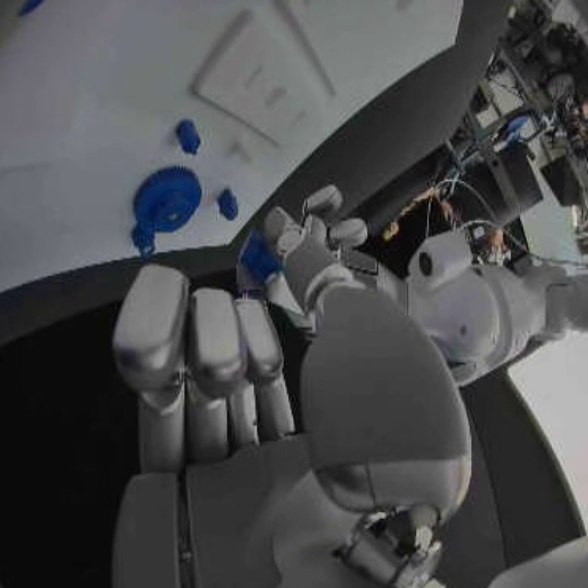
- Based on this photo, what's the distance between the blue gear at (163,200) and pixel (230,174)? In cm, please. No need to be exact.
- Approximately 7 cm
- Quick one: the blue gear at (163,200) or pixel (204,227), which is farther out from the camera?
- Pixel (204,227)
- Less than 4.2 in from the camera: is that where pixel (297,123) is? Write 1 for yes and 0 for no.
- 0
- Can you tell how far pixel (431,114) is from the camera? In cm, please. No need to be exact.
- Approximately 28 cm
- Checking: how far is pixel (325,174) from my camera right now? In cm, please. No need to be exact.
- Approximately 33 cm
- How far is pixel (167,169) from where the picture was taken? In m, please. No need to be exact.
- Approximately 0.14 m
